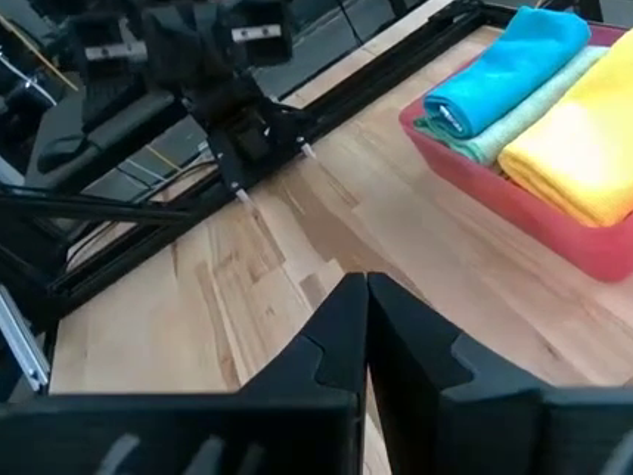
<question>Would a gripper entering from the left border of the photo reach the teal towel at (509, 52) sooner than one entering from the right border?</question>
<answer>no</answer>
<question>Reading the photo left to right like a line of English text, do you come to the light green towel at (534, 96) after or before the photo's centre?</question>
<answer>after</answer>
